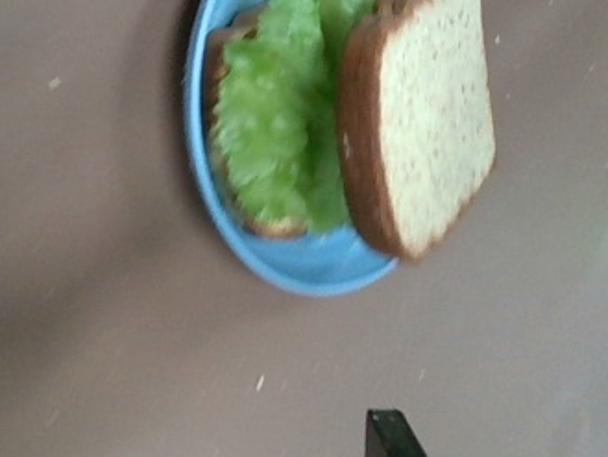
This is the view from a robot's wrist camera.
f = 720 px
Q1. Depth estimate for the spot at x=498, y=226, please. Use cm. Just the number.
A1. 50.6

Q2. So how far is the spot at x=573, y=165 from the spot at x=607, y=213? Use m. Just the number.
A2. 0.081

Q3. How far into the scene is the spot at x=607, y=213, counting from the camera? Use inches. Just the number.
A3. 24.6

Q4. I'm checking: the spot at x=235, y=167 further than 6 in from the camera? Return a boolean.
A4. true

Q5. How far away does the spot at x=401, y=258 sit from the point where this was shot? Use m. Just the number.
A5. 0.305

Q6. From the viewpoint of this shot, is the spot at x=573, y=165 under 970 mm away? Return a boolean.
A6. true

